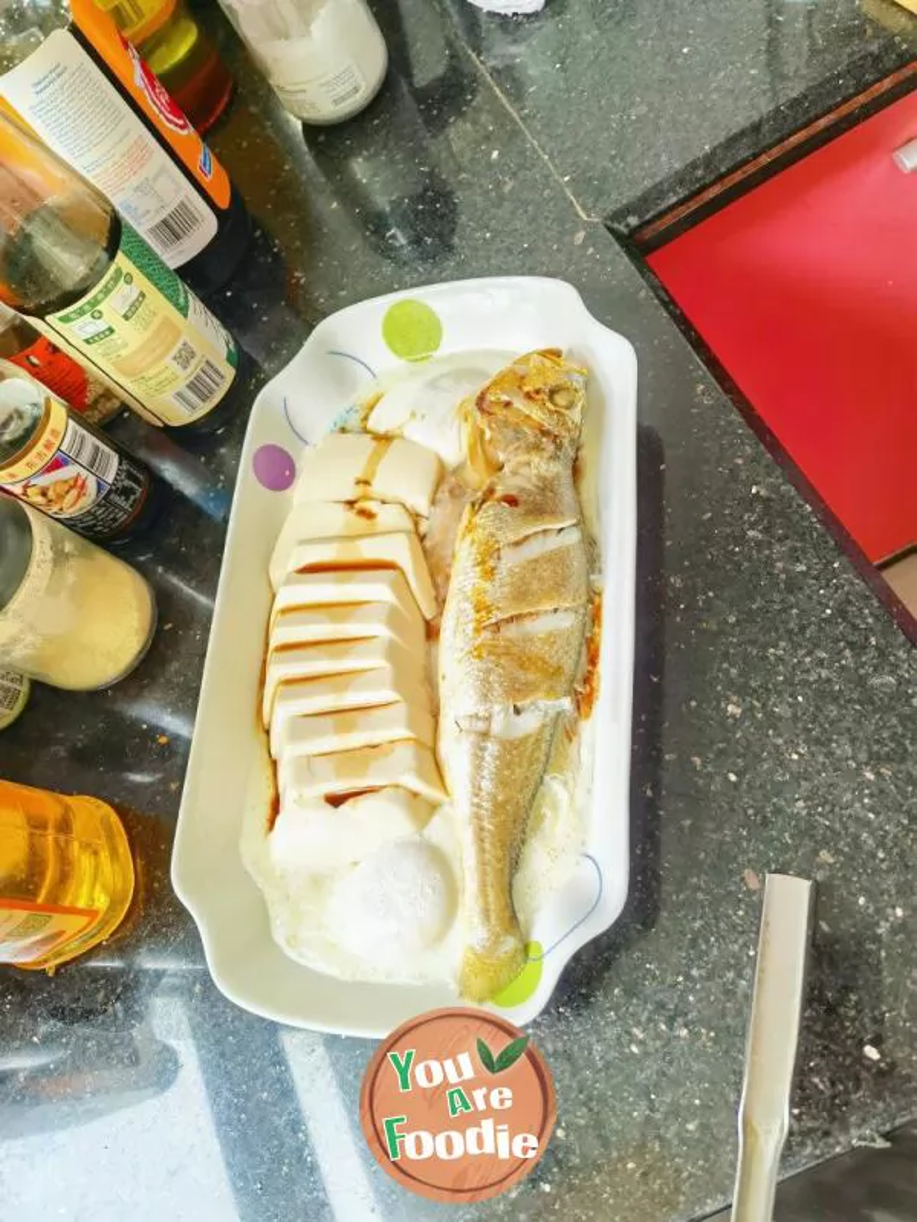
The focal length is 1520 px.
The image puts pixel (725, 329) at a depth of 78.9 cm.
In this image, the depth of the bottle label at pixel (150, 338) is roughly 62.1 cm.
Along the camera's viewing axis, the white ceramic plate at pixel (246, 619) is 63.3 cm out.
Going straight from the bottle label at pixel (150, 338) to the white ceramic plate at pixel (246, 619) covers 12.2 cm.
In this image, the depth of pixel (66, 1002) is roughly 63.8 cm.
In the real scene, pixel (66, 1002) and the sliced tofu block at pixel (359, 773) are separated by 16.9 cm, point to point.
